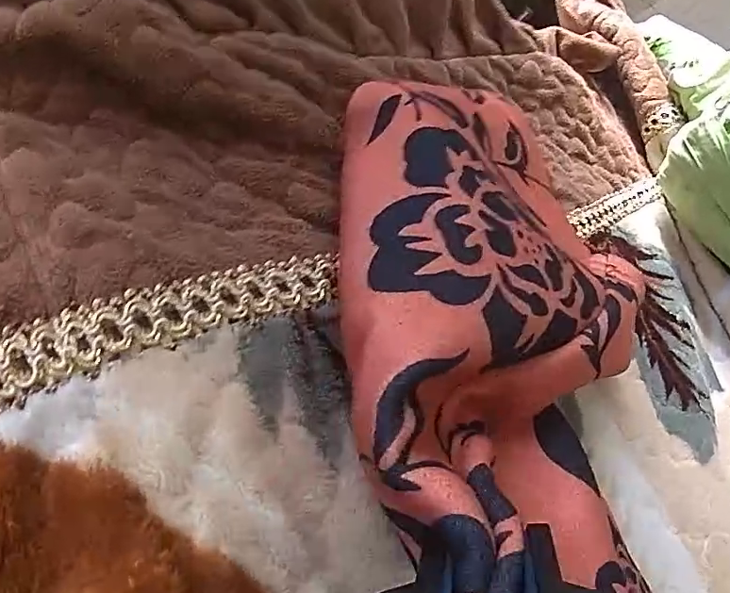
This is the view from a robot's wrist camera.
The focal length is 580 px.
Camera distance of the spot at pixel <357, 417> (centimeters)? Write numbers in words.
twelve centimetres

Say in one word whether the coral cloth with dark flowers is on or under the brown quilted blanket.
On

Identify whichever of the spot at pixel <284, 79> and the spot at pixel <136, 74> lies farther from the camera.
the spot at pixel <284, 79>

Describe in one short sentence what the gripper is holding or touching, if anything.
The gripper is touching a coral cloth with a dark floral pattern, which is bunched between its jaws.

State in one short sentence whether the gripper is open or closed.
The gripper is partly closed, with its jaws still slightly apart.

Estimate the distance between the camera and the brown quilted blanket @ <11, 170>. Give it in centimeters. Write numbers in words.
eleven centimetres

